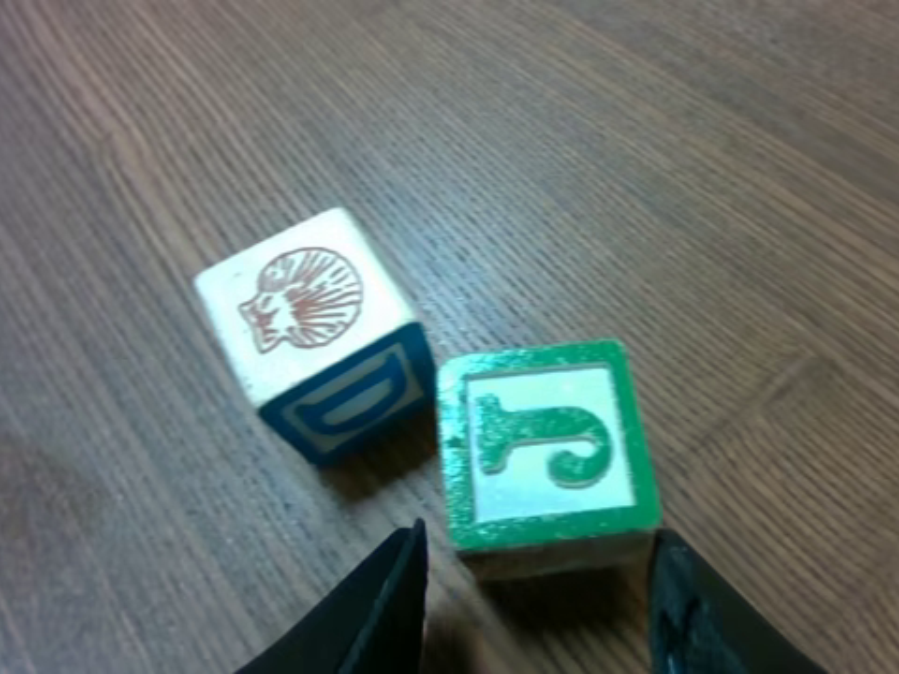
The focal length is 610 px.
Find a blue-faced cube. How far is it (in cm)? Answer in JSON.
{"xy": [321, 334], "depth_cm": 10.0}
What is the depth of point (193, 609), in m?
0.107
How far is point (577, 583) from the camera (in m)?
0.108
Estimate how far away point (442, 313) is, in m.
0.137
